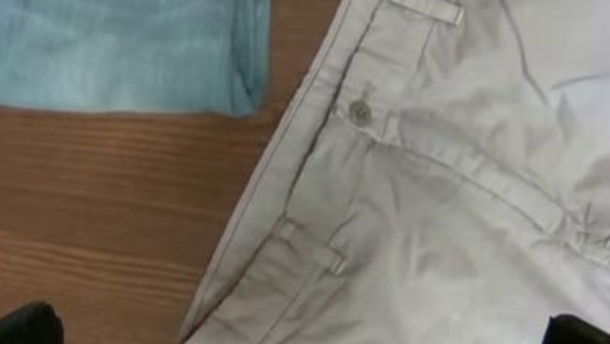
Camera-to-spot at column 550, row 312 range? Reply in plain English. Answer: Estimated at 0.356 m.
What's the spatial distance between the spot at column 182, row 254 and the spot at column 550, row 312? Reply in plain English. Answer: I get 0.266 m.
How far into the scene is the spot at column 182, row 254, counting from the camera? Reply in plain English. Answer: 0.379 m.
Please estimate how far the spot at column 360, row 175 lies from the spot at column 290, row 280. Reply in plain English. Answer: I get 0.093 m.
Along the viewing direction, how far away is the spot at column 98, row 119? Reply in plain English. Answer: It's about 0.379 m away.
